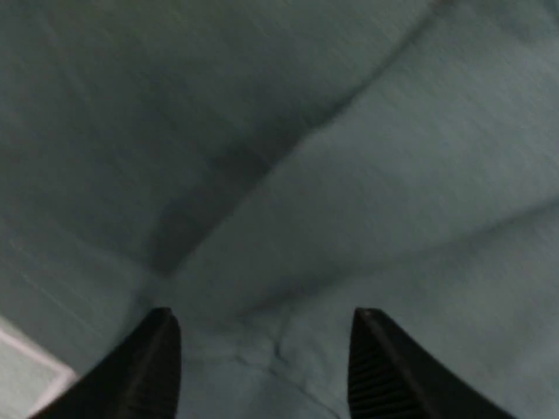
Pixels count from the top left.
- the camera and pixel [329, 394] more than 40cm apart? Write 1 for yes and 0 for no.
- 0
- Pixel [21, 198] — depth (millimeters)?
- approx. 122mm
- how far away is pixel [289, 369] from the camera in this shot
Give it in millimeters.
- approx. 151mm
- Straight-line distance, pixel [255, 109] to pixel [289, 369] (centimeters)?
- approx. 7.6cm
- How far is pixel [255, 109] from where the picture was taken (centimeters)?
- approx. 11.7cm
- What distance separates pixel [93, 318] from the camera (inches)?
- approx. 5.5in
